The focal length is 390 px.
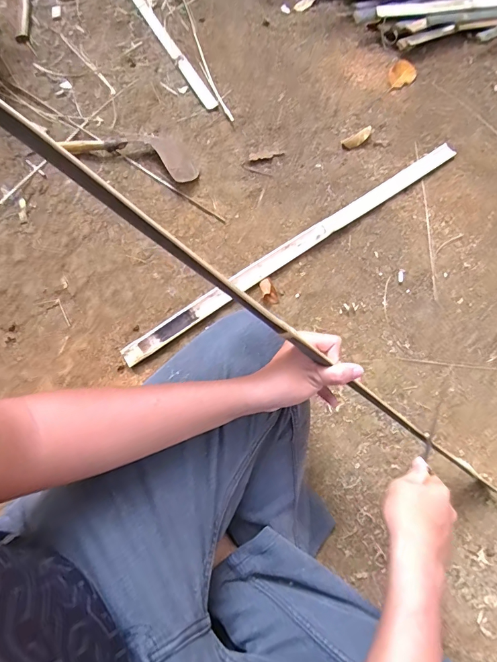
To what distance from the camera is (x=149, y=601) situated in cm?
38.7

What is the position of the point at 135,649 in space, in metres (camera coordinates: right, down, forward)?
(-0.106, 0.297, 0.364)

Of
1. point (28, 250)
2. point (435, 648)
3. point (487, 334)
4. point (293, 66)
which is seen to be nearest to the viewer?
point (435, 648)

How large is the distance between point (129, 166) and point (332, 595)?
93.9cm

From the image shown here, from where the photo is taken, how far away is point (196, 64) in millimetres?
1064

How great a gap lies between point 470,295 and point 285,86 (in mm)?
731

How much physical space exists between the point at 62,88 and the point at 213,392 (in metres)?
1.05

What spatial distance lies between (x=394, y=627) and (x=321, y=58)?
126.8 cm

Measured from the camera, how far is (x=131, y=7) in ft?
3.79

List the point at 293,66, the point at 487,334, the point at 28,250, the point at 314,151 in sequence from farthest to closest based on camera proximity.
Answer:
the point at 293,66 → the point at 314,151 → the point at 28,250 → the point at 487,334

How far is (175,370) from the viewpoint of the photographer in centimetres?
50.0

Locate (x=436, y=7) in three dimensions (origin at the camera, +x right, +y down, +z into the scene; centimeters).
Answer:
(52.6, -90.3, 109.0)

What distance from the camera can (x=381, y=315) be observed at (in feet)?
2.58

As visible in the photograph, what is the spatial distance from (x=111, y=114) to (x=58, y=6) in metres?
0.48

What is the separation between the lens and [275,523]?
1.717 ft

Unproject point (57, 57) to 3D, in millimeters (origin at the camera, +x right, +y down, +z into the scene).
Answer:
(-527, -754, 1075)

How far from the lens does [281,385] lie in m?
0.44

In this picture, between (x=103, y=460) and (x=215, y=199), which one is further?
(x=215, y=199)

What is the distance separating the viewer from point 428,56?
109.0 centimetres

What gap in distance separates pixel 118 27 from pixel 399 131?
85.9 cm

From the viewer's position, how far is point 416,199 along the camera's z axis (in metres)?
0.90

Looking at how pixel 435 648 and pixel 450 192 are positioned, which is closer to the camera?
pixel 435 648

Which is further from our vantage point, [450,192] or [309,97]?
[309,97]
